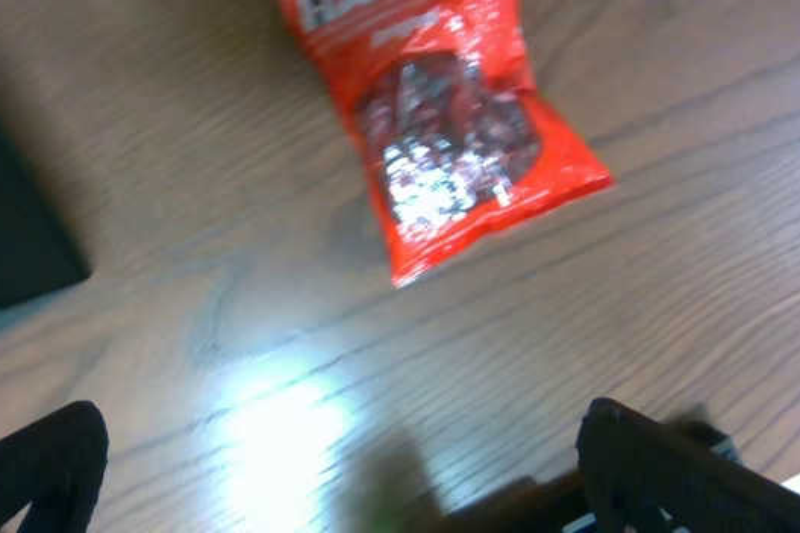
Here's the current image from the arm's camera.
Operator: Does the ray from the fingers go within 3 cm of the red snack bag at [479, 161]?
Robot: Nope.
